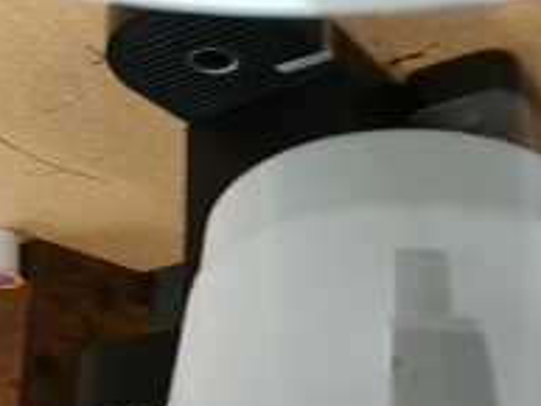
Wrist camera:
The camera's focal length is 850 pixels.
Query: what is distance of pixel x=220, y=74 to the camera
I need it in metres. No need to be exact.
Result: Roughly 0.50 m.
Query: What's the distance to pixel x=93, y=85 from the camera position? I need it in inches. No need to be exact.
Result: Roughly 22 in.
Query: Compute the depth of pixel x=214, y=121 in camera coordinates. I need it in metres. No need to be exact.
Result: Roughly 0.54 m.
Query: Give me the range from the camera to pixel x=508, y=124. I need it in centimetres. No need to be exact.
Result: Roughly 52 cm.
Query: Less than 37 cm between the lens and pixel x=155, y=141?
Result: No.
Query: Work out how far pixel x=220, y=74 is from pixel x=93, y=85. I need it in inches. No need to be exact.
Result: Roughly 4 in.
